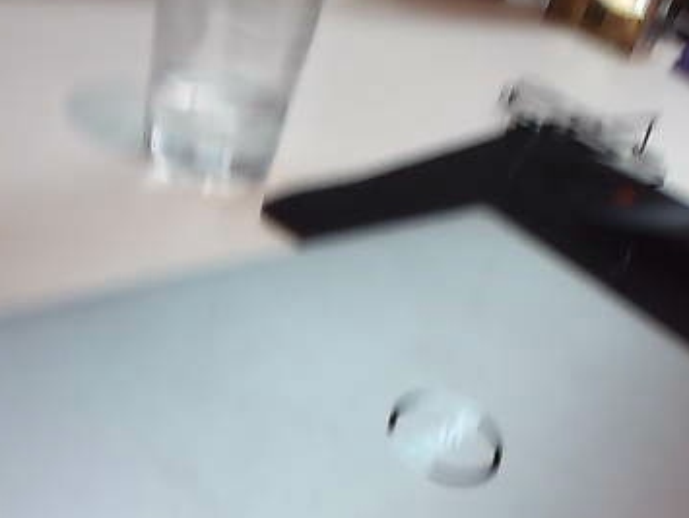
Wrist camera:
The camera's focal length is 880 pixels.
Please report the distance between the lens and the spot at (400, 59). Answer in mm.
778 mm
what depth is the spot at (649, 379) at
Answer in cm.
36.0 cm
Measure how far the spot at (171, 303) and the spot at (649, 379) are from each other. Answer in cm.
19.7 cm
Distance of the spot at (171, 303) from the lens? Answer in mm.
317 mm
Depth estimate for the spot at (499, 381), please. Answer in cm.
32.8 cm
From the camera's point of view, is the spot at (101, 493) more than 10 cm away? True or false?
True
